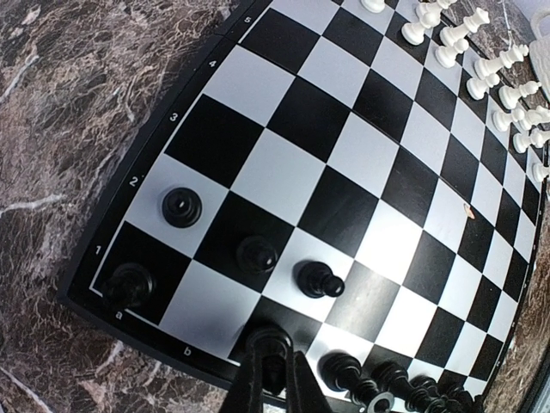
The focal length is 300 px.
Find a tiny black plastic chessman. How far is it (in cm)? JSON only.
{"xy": [131, 286], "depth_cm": 9.9}
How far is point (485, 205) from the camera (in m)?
0.15
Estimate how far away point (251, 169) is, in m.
0.12
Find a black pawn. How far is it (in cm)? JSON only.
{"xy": [318, 283], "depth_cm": 11.5}
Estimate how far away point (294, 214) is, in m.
0.12
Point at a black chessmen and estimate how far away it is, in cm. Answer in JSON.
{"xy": [182, 206], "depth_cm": 10.8}
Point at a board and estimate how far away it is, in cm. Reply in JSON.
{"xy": [321, 135], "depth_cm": 13.1}
